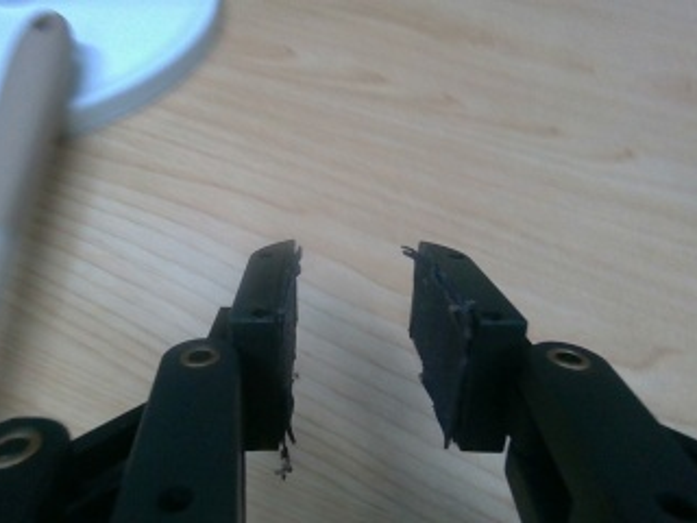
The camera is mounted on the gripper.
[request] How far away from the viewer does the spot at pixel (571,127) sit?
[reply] 9.0 inches
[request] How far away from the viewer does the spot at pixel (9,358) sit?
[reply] 5.4 inches
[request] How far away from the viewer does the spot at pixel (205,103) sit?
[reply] 8.3 inches
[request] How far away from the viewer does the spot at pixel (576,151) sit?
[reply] 8.6 inches
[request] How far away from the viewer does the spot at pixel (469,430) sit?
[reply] 3.1 inches
